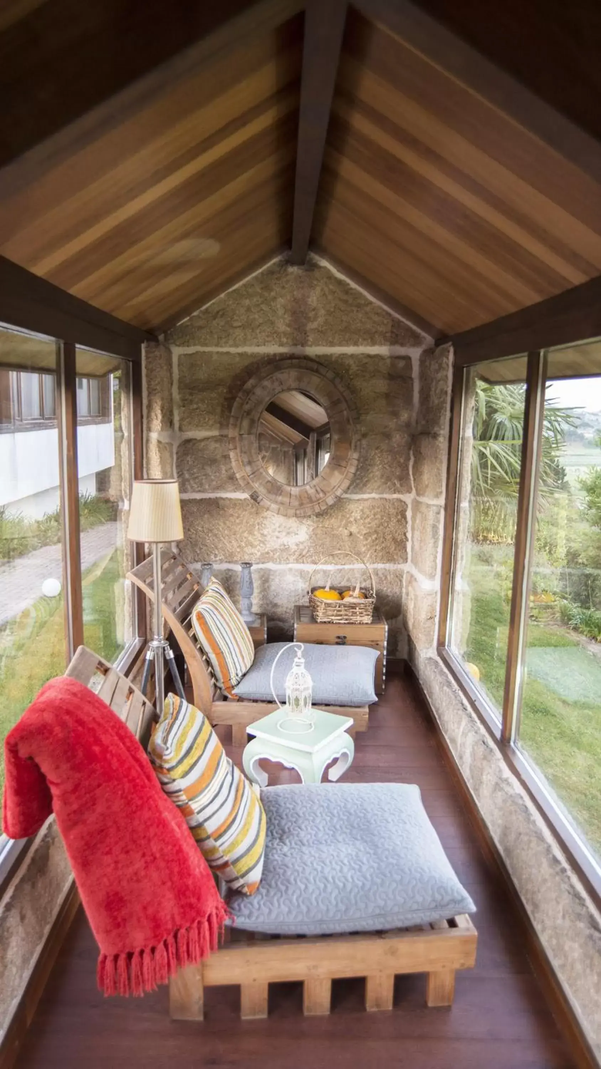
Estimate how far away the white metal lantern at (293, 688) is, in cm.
300.6
